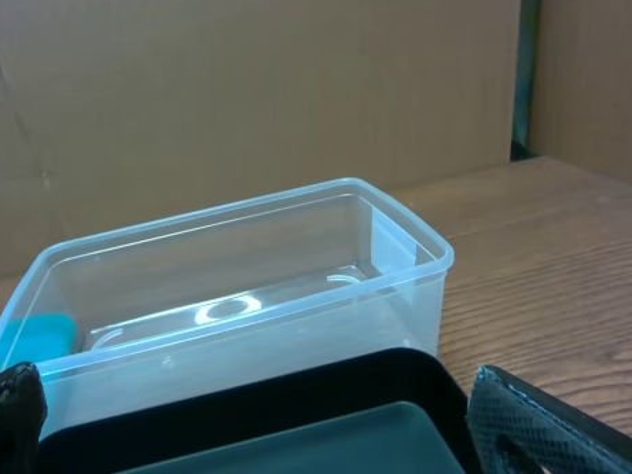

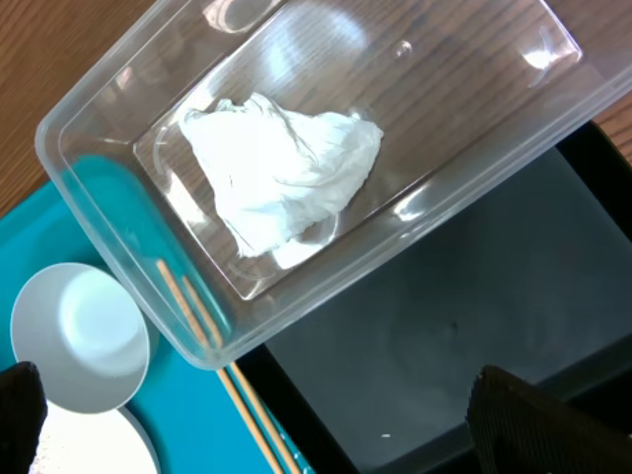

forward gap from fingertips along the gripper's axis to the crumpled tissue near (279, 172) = 22.4 cm
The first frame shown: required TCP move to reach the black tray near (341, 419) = 5.9 cm to the right / 17.8 cm down / 15.1 cm forward
